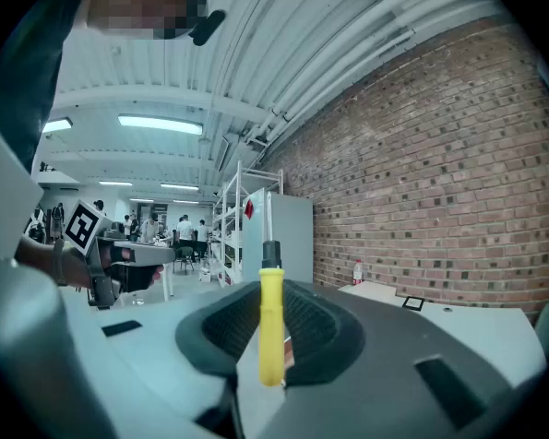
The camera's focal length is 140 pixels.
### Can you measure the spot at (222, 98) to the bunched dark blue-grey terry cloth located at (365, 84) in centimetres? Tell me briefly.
I can't spot any bunched dark blue-grey terry cloth.

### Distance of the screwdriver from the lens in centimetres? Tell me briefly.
I'd estimate 10 cm.

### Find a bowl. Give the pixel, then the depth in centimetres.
I can't answer that: there isn't a bowl in the photo.

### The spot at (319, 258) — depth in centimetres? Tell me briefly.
It's 132 cm away.

